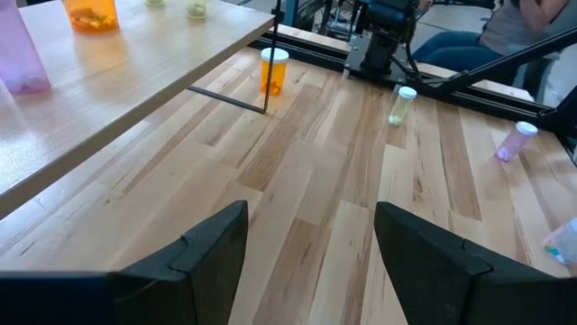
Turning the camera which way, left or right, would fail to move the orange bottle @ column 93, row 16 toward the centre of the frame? right
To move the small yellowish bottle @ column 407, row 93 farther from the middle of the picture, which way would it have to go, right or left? right
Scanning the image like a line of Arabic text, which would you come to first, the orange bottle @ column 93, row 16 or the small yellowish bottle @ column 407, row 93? the small yellowish bottle
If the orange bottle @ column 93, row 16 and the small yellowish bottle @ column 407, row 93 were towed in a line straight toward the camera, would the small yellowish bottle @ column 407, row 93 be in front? no
